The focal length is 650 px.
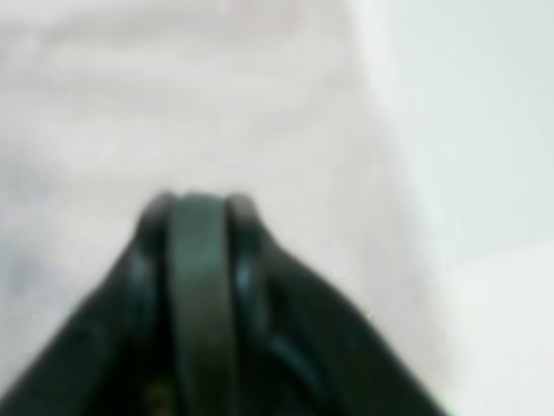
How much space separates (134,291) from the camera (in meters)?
0.09

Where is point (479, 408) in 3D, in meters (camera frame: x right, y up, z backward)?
(0.059, -0.059, -0.188)

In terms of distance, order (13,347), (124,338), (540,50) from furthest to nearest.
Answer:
(540,50) → (13,347) → (124,338)

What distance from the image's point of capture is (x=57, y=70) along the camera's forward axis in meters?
0.18

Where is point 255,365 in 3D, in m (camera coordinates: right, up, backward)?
(-0.003, -0.023, -0.093)

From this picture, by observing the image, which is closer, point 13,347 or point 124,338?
point 124,338

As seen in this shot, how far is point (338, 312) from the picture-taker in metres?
0.09

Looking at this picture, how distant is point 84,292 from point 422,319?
0.320ft

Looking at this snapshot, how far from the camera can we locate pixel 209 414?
0.09 meters

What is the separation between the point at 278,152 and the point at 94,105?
54 mm

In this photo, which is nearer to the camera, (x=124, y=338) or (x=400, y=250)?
(x=124, y=338)

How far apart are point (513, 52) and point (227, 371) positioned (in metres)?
0.17

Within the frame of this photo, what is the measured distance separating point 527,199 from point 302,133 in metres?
0.07

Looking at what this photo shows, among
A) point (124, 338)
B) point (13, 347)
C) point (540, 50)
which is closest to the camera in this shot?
point (124, 338)

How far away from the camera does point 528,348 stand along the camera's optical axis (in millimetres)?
196

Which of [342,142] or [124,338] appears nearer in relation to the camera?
[124,338]

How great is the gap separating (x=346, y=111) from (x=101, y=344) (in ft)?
0.44

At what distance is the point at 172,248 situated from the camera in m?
0.09

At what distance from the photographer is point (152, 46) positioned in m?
0.19

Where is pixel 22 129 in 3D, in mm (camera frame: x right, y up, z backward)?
(-71, 22, -177)

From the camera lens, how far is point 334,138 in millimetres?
198

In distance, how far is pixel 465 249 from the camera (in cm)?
19.9
